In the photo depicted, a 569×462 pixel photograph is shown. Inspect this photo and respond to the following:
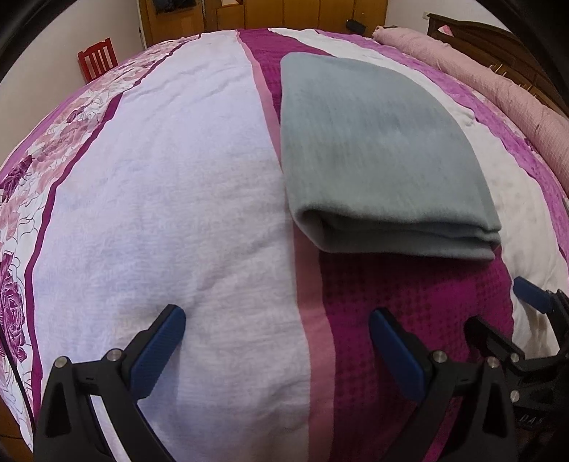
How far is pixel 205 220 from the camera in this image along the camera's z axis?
0.115 meters

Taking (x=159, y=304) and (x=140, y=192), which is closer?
(x=159, y=304)

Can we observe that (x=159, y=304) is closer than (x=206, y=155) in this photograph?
Yes

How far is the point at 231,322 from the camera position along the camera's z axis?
88mm

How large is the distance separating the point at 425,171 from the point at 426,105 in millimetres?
91

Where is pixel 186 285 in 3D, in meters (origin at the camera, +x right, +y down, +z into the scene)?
(-0.046, 0.025, 0.095)

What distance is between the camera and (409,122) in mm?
126

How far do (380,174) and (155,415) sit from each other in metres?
0.158

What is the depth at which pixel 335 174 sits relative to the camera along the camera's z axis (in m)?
0.092

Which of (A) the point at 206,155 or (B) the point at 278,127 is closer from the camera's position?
(A) the point at 206,155

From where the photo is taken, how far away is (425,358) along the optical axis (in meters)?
0.057

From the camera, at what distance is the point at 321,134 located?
0.106 m

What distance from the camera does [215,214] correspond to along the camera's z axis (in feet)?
0.384

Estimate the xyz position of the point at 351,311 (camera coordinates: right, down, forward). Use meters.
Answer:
(0.032, 0.037, 0.096)

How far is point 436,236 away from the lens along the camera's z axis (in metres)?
0.100

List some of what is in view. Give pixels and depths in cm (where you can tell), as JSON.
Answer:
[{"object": "grey-green pants", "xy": [376, 149], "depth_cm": 10.7}, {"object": "dark wooden headboard", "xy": [503, 51]}]

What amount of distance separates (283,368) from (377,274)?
0.064m
